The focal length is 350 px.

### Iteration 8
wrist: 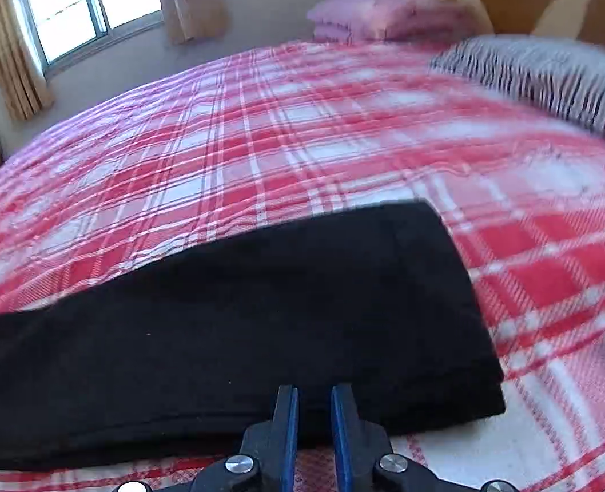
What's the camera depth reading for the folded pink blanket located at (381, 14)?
about 90.5 centimeters

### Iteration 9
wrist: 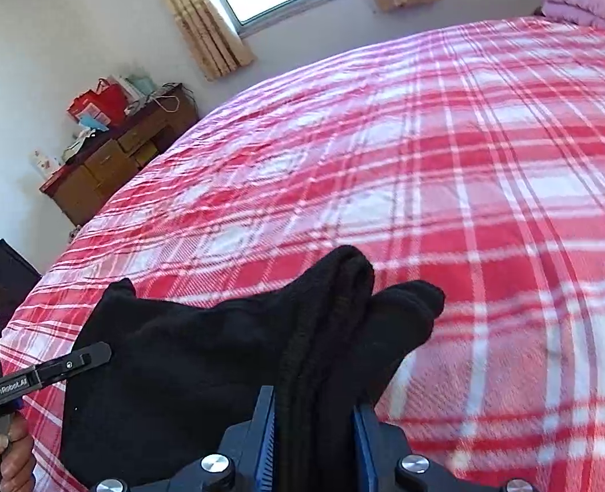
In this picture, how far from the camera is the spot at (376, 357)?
about 11.7 centimeters
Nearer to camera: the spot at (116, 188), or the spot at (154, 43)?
the spot at (116, 188)
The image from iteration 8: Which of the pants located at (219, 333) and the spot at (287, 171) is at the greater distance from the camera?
the spot at (287, 171)
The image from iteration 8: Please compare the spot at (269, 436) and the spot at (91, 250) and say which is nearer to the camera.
the spot at (269, 436)
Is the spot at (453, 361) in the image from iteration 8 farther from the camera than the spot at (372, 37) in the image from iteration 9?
no
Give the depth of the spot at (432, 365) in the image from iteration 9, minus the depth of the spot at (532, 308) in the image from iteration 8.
2.7 centimeters
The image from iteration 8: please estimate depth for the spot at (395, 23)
about 89.5 centimeters
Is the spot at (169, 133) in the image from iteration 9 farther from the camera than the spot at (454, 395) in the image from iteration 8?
yes
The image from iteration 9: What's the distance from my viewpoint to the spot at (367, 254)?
about 25.3 centimeters
